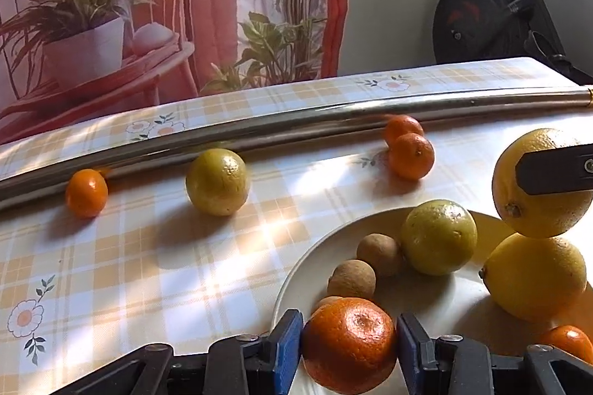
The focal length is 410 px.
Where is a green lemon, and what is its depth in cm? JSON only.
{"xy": [218, 184], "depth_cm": 26.9}
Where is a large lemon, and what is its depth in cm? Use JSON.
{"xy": [534, 278], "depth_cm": 20.8}
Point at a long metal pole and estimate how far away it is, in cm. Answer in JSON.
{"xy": [304, 124], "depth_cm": 35.5}
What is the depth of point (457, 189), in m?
0.34
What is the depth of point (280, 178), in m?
0.33
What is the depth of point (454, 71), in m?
0.54
